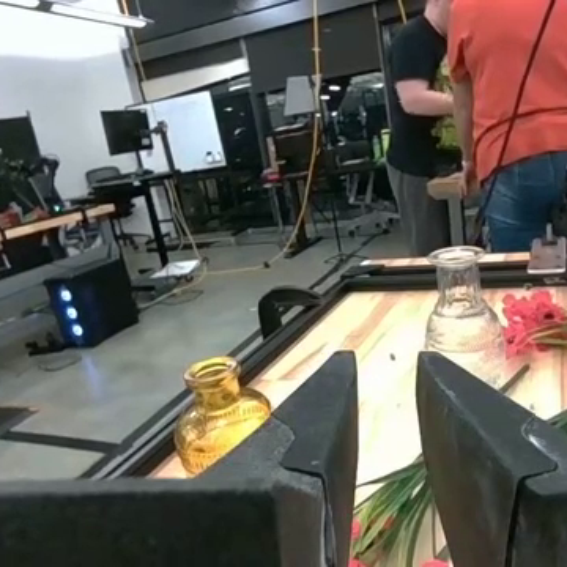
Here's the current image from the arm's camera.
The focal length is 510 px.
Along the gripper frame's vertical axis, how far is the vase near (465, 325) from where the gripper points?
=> down by 129 mm
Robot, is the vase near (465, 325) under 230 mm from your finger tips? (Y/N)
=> N
